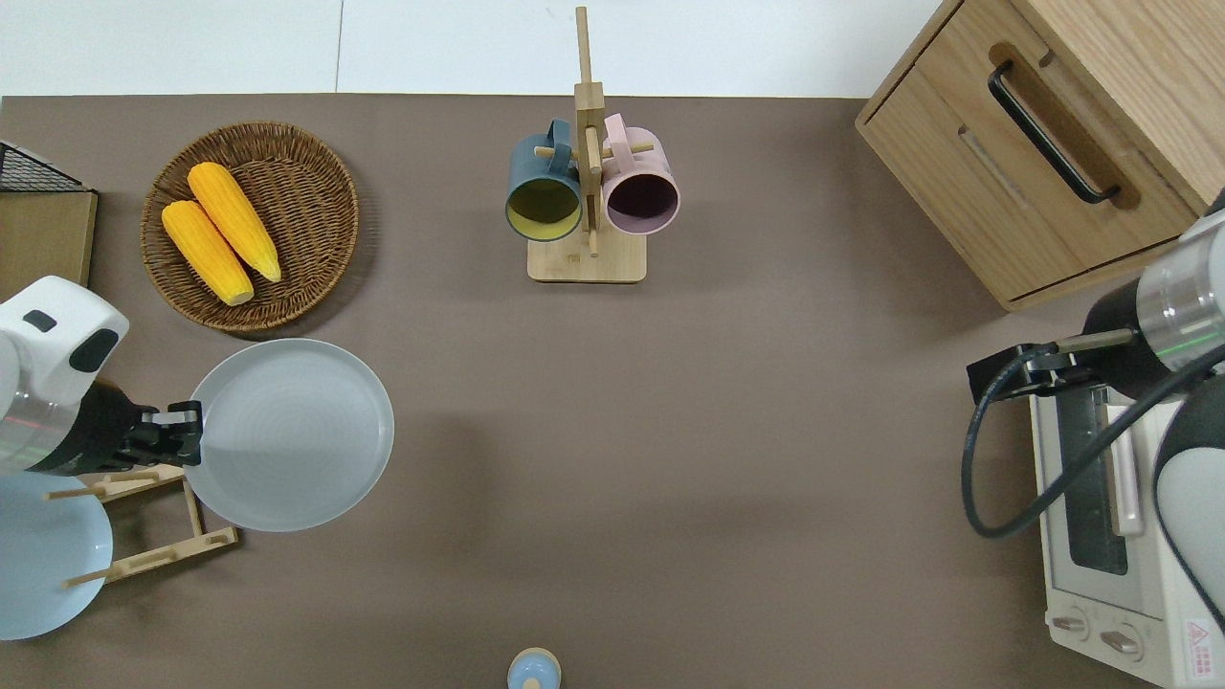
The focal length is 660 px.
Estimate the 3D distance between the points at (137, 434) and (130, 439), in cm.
1.1
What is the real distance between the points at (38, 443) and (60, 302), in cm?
9.1
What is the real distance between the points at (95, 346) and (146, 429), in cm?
9.5
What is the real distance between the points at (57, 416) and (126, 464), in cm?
13.5
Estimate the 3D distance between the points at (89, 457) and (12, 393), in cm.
9.0
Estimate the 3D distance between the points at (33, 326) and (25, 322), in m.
0.006
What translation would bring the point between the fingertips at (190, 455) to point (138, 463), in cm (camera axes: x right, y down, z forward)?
-1.0, -0.2, -5.3
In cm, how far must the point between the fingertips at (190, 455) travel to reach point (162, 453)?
7.0
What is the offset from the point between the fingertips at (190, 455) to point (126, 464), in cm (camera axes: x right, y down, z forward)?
-0.7, -0.4, -7.1
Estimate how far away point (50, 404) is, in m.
0.412
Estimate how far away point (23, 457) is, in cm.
41.3
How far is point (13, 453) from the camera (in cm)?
40.4
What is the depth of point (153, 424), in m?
0.506
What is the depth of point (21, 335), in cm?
41.5
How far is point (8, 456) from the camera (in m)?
0.404
